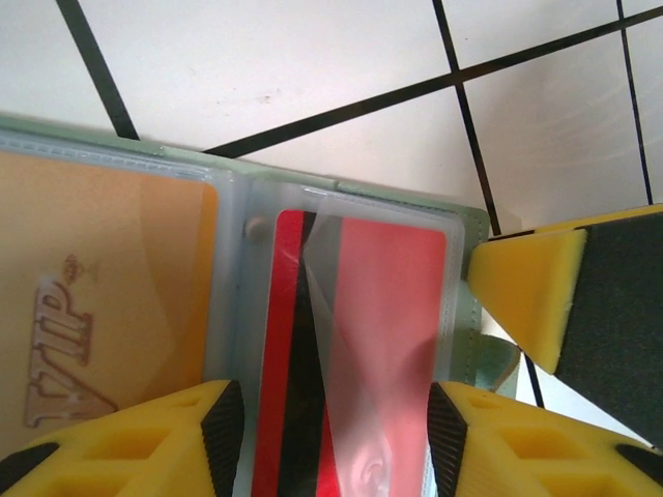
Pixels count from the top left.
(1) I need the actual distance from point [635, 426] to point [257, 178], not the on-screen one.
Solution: The 3D distance between point [635, 426] and point [257, 178] comes to 10.2 centimeters.
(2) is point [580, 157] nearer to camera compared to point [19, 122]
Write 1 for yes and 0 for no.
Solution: 0
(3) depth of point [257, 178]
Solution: Along the camera's viewing axis, point [257, 178] is 10.4 centimeters out.
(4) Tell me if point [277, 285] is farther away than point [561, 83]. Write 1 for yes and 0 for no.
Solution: 0
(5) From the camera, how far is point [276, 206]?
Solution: Measured from the camera, point [276, 206] is 10.6 centimeters away.
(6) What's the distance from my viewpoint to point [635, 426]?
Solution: The range from the camera to point [635, 426] is 8.7 centimeters.
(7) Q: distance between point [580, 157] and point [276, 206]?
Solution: The actual distance between point [580, 157] and point [276, 206] is close to 13.2 centimeters.
